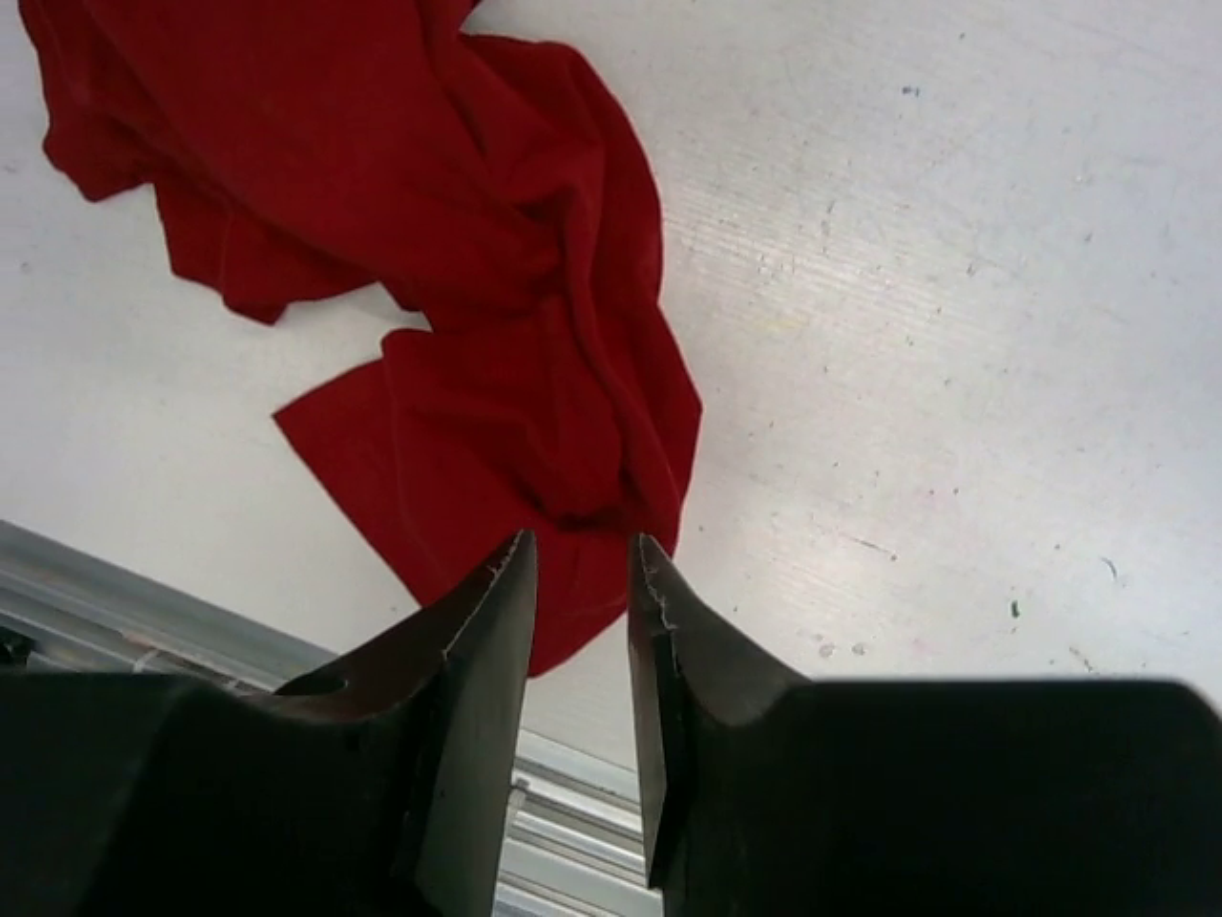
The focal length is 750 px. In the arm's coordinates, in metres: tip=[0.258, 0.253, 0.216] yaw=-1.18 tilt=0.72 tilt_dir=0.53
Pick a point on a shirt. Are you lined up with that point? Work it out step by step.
Shirt: at (478, 289)
Spot straight below the gripper: (643, 443)
Error right in the picture ≈ -0.069 m
Error up in the picture ≈ 0.062 m
Picture right, in the arm's axes = (cos(yaw), sin(yaw)) = (cos(-1.18), sin(-1.18)) = (0.381, -0.925)
Picture up, in the arm's axes = (-sin(yaw), cos(yaw)) = (0.925, 0.381)
Move = error right * picture right + error up * picture up = -0.069 * (0.381, -0.925) + 0.062 * (0.925, 0.381) = (0.031, 0.087) m
Target = tip + move = (0.258, 0.253) + (0.031, 0.087) = (0.289, 0.340) m
Distance to move = sqrt(0.031^2 + 0.087^2) = 0.092 m
Lined up (within 0.02 m)? 0.092 >= 0.02, so no
